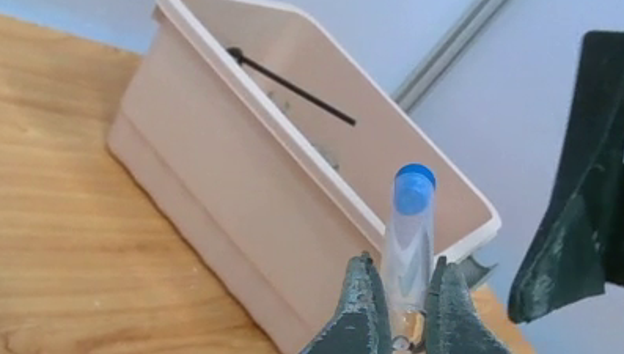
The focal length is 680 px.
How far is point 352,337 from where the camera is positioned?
9.8 cm

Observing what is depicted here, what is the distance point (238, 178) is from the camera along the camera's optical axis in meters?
0.499

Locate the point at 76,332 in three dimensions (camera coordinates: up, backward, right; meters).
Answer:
(-0.094, -0.431, -0.139)

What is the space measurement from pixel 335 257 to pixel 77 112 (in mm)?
265

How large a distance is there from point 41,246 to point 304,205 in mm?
168

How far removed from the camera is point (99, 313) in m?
0.452

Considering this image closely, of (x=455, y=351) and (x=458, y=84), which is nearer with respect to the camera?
(x=455, y=351)

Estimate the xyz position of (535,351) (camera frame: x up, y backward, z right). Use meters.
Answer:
(-0.214, -0.794, 0.273)

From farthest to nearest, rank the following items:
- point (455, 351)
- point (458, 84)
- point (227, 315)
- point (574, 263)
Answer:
point (458, 84) > point (227, 315) > point (574, 263) > point (455, 351)

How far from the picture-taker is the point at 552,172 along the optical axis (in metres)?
0.850

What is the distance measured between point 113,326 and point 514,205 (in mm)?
585

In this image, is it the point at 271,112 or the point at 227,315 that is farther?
the point at 227,315

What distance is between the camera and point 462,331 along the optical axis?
0.327 feet

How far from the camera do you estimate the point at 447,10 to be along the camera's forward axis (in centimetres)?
91.9

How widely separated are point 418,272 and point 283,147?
0.333 m

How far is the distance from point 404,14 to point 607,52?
663 mm

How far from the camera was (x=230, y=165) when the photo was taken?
1.642 ft

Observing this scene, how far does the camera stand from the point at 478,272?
54.8 cm

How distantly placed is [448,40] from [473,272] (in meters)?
0.504

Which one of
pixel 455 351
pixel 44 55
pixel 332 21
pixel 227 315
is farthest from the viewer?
pixel 332 21

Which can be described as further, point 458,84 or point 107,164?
point 458,84

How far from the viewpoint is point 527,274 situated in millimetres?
210

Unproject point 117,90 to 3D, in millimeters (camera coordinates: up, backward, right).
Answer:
(78, -653, -172)
